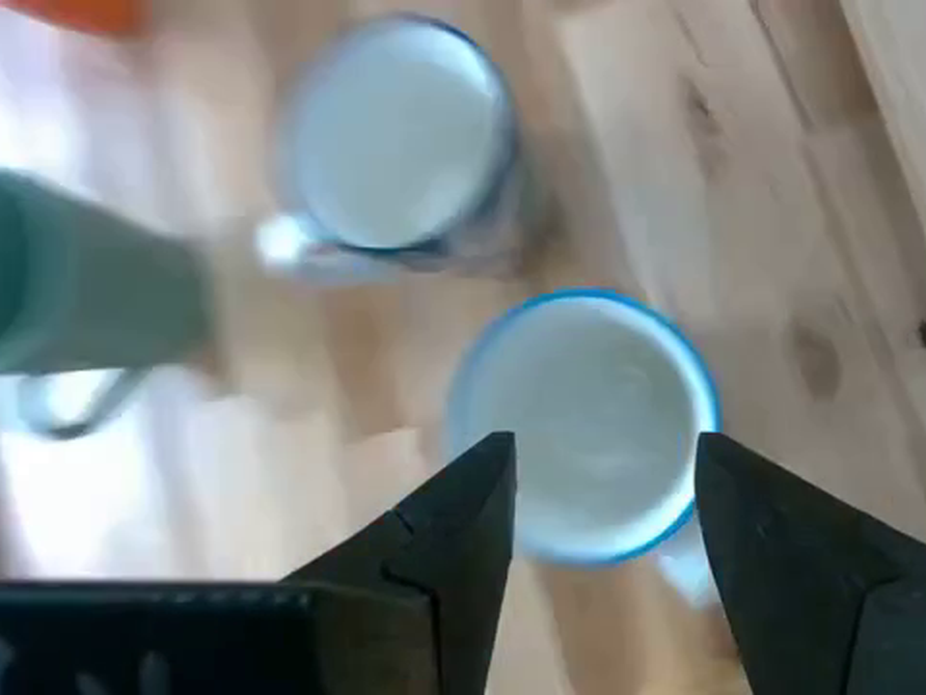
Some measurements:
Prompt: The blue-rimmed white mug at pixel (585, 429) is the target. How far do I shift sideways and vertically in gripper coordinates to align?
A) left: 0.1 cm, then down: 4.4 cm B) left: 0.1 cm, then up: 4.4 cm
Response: A

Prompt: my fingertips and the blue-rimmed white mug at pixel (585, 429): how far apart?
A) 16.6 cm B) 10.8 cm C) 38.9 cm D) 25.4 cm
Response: B

